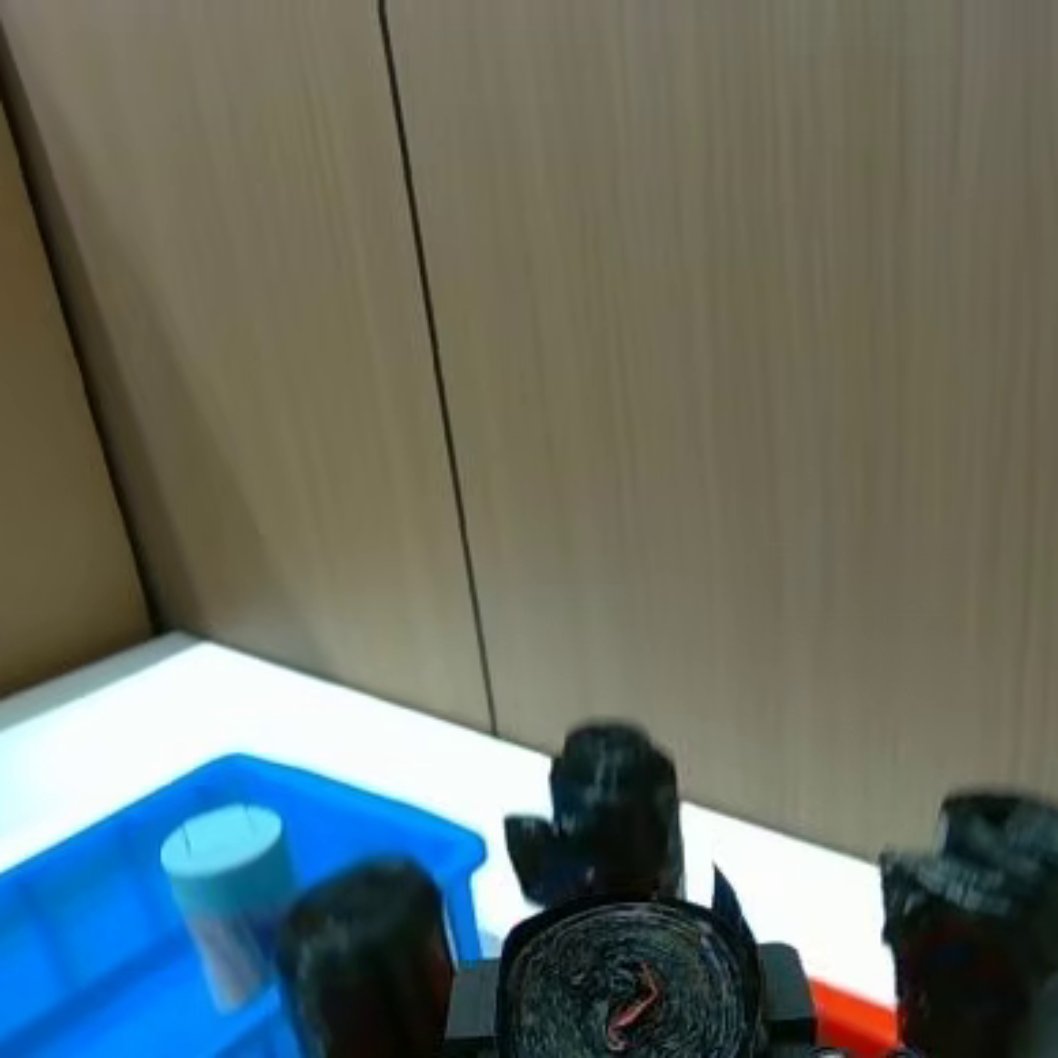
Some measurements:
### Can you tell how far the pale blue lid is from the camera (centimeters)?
about 42.8cm

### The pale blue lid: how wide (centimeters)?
about 4.7cm

